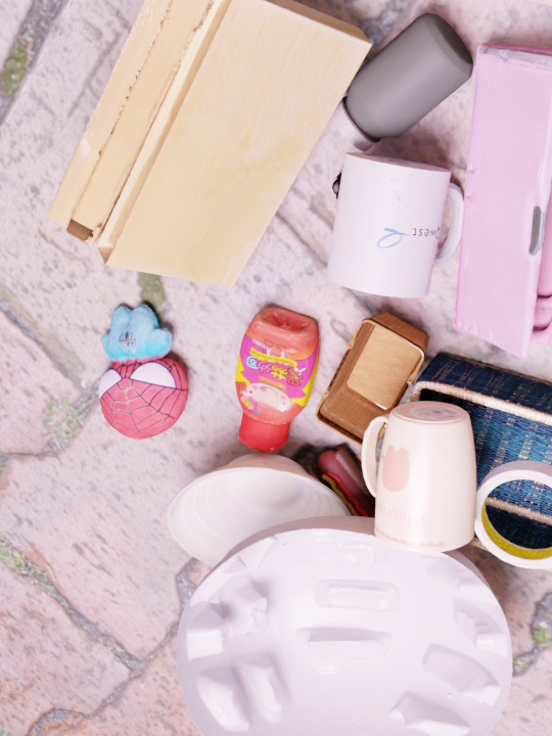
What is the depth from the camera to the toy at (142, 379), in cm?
91.0
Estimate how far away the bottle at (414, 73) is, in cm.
72.5
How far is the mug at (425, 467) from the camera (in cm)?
76.6
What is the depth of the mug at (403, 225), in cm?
74.5
